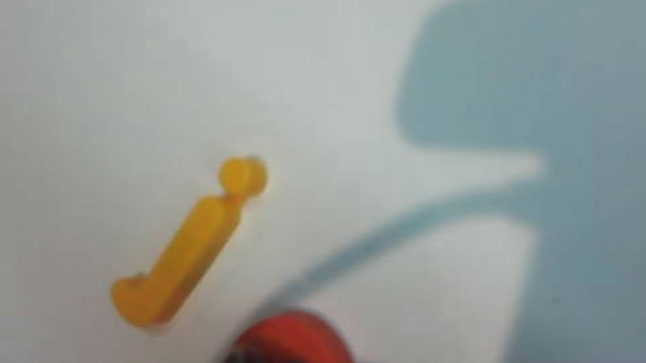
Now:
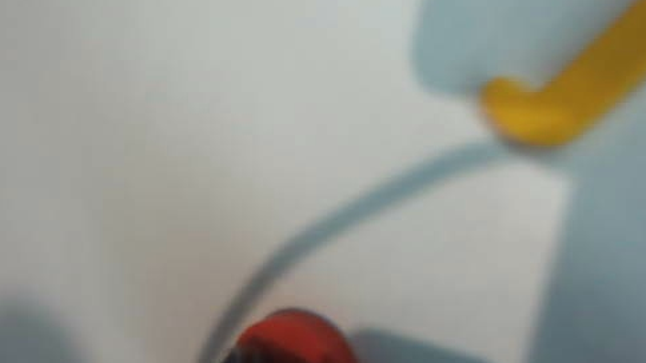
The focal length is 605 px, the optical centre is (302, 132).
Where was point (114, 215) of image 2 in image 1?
out of view
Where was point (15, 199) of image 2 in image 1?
out of view
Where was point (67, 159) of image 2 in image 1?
out of view
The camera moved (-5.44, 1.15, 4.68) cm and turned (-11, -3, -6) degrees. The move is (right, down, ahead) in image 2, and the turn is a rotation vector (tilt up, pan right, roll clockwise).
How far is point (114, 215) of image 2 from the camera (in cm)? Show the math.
In image 1: out of view, so can't triangulate
Depth by eye: about 12.0 cm
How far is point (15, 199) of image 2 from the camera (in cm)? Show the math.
In image 1: out of view, so can't triangulate
Depth by eye: about 13.7 cm
